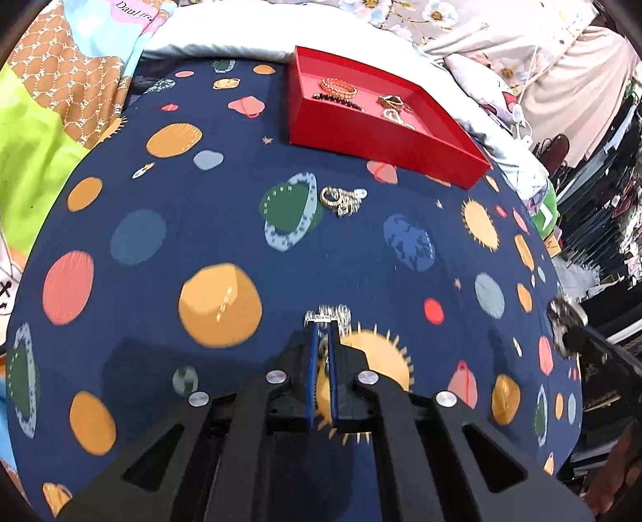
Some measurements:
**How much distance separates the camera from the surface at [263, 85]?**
~27.0cm

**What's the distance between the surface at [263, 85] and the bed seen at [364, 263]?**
~27.5cm

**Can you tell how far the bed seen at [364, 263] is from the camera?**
~17.3cm

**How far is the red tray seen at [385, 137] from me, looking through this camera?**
~21.2cm

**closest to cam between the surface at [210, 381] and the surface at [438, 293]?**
the surface at [210, 381]

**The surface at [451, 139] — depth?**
~30.6cm

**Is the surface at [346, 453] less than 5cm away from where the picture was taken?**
no

